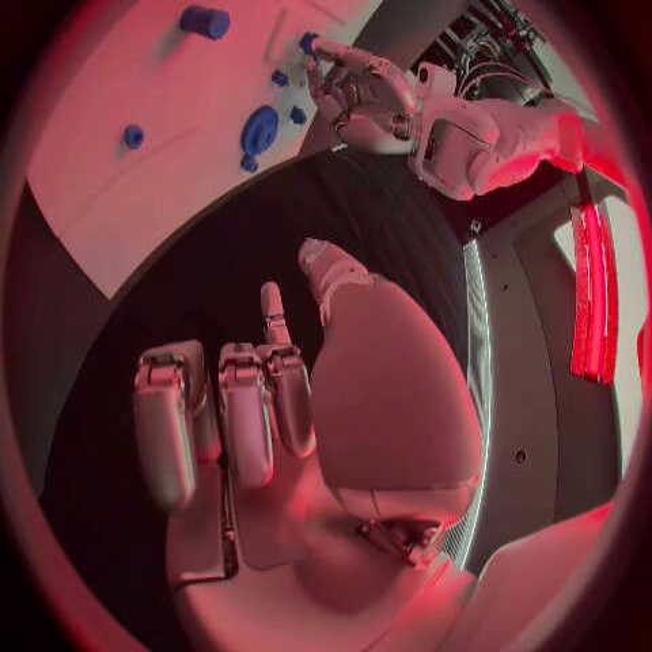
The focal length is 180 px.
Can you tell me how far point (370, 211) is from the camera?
1.009m

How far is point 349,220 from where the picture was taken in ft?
2.880

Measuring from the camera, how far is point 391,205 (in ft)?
3.888

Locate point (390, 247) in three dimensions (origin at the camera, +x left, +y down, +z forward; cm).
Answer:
(-41.9, -37.6, 101.9)

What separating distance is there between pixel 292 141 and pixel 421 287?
43.27 inches

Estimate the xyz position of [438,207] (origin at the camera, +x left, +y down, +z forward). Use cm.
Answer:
(-148.9, -120.9, 185.7)

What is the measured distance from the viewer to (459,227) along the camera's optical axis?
204.7 cm

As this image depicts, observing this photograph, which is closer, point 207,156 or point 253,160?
point 207,156

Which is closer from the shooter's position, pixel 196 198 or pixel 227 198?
pixel 196 198

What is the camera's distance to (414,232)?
1267 mm

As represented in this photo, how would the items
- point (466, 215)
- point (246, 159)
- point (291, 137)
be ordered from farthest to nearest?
1. point (466, 215)
2. point (291, 137)
3. point (246, 159)

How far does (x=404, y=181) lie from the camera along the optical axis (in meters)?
1.490

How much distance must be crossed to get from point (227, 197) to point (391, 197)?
53.80 inches

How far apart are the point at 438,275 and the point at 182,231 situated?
62.80 inches

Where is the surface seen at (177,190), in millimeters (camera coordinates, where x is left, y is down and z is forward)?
(161, -120, 144)

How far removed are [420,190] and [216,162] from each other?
2.229 m

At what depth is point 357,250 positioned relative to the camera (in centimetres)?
85.3

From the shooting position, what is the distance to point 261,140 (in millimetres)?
185

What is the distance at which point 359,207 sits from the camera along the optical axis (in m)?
0.956

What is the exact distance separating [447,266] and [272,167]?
173.9 cm

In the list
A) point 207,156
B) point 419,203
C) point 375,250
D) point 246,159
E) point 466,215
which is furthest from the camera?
point 466,215

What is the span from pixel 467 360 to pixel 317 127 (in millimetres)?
1628

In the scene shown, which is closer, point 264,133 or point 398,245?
point 264,133
